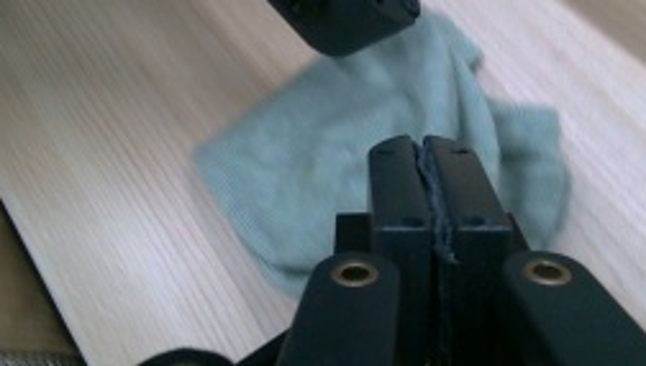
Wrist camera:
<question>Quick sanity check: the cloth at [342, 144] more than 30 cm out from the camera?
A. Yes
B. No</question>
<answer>B</answer>
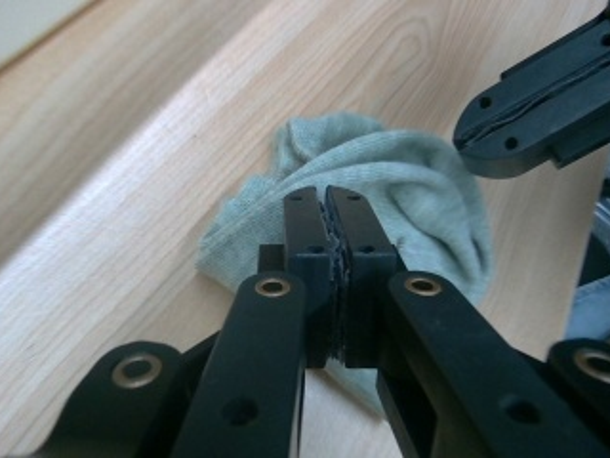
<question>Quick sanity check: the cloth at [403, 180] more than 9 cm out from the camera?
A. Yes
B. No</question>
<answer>A</answer>
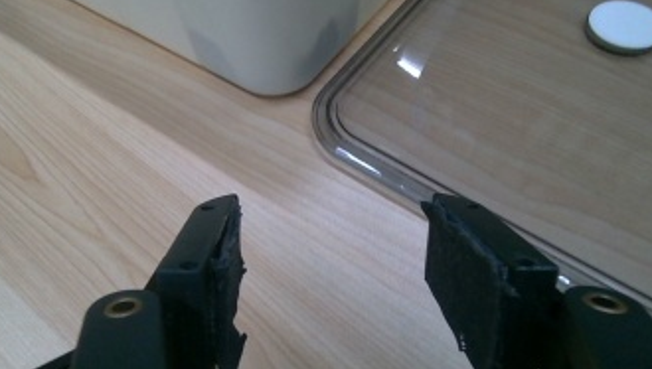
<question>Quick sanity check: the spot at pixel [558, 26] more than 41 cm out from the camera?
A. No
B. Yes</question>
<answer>A</answer>
